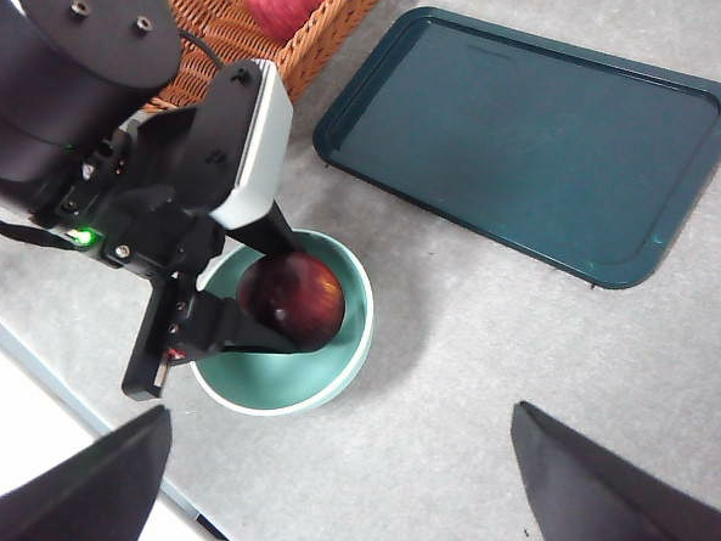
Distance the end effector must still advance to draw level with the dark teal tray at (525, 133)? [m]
0.302
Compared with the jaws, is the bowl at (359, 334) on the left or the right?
right
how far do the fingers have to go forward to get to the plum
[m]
0.169
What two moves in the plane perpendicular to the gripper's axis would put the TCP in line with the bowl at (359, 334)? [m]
0.010 right, 0.075 down
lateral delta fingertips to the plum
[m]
0.026 left
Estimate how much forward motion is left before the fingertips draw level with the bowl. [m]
0.196
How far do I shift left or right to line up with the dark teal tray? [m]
0.131 right
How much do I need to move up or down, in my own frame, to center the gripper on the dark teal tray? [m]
0.034 up
